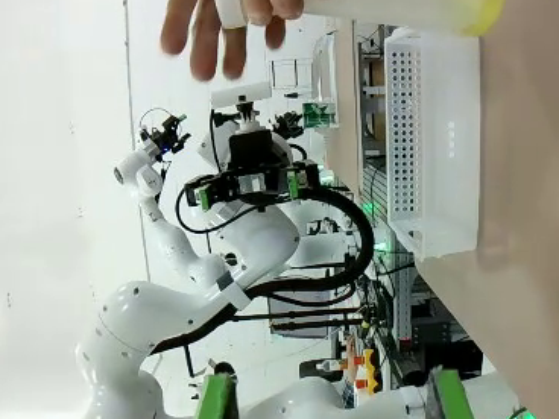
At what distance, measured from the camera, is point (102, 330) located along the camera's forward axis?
80.9 cm

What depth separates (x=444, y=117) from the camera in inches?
24.62

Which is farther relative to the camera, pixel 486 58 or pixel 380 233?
pixel 380 233

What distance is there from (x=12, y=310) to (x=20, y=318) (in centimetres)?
9.2

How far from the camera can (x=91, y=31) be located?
13.040 ft

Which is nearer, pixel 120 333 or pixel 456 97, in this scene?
pixel 456 97

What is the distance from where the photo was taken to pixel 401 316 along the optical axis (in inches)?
73.49

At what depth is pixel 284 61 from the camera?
13.588 feet

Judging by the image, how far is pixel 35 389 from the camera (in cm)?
408.0

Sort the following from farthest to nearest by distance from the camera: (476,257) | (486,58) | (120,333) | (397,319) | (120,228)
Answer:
(120,228) > (397,319) > (120,333) > (476,257) > (486,58)

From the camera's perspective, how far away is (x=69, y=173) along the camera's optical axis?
4.16m

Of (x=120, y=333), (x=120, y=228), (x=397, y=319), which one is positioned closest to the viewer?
(x=120, y=333)

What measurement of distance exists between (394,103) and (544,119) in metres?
0.35

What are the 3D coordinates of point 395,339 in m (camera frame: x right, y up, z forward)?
(0.426, -0.475, 1.950)

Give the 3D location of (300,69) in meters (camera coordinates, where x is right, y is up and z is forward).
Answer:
(0.150, 1.089, 4.167)

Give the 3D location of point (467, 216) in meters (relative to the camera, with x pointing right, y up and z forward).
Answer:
(0.230, -0.006, 0.649)

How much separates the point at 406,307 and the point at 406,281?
9.6cm

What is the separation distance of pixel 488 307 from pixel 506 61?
0.949ft

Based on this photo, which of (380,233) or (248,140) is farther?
(380,233)

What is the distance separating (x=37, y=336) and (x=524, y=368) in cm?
454.7

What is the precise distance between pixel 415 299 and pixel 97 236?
307.2 cm

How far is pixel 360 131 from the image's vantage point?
1.66m

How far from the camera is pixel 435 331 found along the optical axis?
6.475ft
